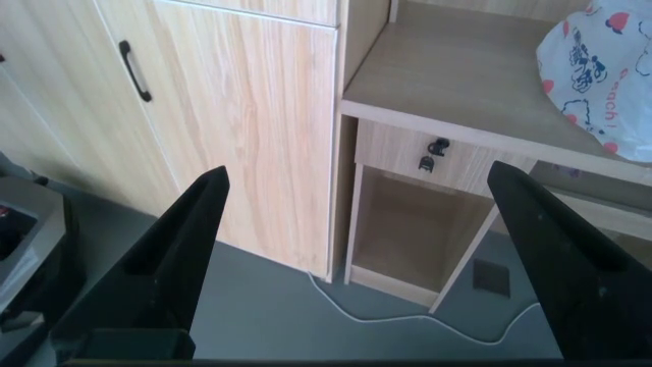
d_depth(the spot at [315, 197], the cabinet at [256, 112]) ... 5in
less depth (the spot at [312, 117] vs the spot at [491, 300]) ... the spot at [312, 117]
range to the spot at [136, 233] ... 46in
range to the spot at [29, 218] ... 36in
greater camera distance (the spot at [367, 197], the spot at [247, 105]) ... the spot at [367, 197]
